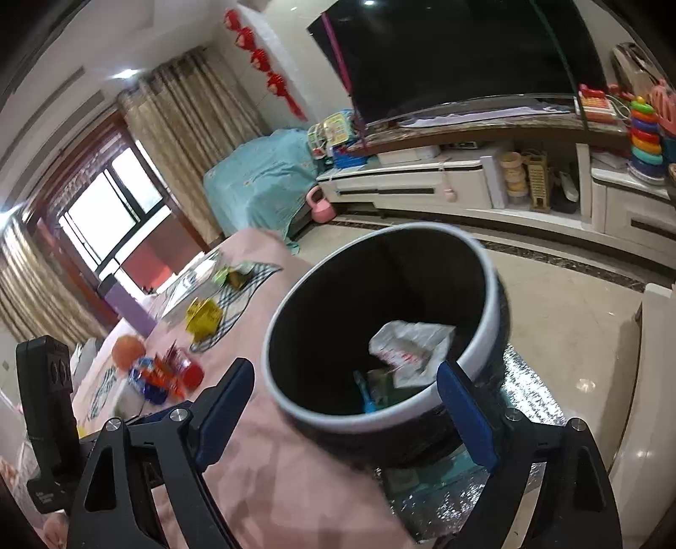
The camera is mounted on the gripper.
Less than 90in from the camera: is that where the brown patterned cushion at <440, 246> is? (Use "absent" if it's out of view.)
absent
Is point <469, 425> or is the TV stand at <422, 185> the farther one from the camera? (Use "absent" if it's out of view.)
the TV stand at <422, 185>
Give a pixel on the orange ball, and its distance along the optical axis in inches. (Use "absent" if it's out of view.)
<128, 350>, 17.0in
